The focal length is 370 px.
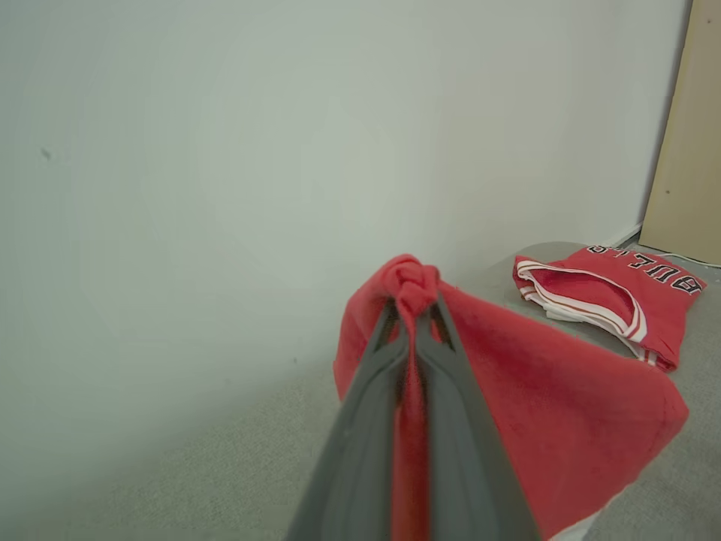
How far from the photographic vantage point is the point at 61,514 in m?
0.272

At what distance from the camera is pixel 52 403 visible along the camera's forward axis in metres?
0.400

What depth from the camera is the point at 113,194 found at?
368mm

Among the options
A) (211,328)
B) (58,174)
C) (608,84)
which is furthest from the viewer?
(608,84)

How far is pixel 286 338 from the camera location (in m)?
0.525

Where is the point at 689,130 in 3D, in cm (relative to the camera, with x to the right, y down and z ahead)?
(97.7, -41.9, 94.5)

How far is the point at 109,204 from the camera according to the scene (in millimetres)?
369

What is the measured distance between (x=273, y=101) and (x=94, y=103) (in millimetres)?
162

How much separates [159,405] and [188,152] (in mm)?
294

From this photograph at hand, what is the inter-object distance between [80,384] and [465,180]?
57.6cm

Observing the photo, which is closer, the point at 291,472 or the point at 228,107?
the point at 291,472

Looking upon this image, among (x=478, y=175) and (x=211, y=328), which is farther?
(x=478, y=175)

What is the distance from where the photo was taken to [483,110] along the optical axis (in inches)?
22.59

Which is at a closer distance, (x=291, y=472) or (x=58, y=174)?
(x=291, y=472)

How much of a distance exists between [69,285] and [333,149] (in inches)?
12.12

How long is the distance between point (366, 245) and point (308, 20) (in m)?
0.287

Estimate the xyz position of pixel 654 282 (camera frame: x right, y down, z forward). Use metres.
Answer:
(0.353, 0.016, 0.397)

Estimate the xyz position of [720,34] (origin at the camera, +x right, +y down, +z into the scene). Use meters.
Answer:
(0.970, -0.644, 0.815)

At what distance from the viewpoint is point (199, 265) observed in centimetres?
43.2

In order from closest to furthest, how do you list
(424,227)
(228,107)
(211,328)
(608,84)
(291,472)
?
(291,472) < (228,107) < (211,328) < (424,227) < (608,84)

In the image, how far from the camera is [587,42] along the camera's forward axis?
25.74 inches

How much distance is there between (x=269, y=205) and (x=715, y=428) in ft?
1.594

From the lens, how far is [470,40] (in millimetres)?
516
